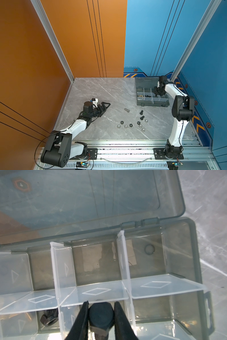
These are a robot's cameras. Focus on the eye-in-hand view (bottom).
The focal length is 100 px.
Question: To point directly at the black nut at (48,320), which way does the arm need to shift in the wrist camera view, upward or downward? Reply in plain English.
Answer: Head down to aim at the black nut at (48,320).

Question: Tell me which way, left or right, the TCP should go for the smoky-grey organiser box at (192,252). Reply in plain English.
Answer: The smoky-grey organiser box at (192,252)? right.

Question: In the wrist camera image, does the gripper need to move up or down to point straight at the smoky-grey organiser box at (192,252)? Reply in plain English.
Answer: Move up in the image.

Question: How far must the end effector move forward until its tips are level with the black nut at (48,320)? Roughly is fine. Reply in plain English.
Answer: Approximately 2 centimeters.

